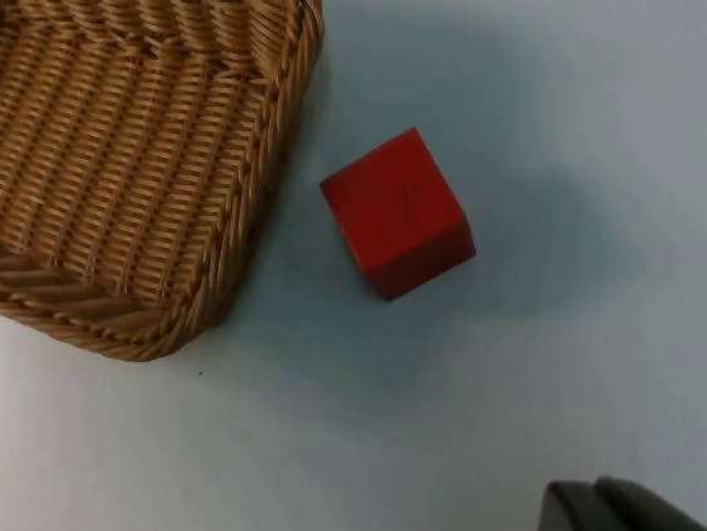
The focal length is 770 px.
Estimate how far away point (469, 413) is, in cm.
34.8
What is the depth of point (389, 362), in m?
0.36
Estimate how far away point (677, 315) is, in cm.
32.9
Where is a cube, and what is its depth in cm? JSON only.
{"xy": [399, 214], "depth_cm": 32.6}
